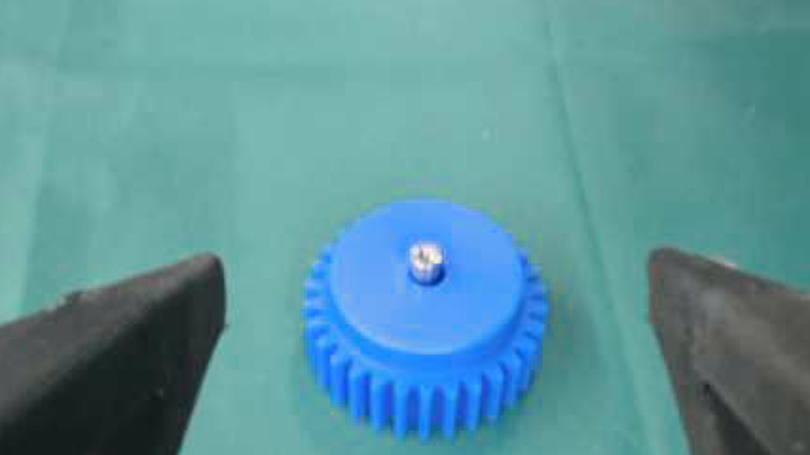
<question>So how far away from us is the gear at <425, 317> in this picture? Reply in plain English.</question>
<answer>Depth: 433 mm.</answer>
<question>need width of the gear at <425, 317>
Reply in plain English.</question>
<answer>88 mm, roughly.</answer>
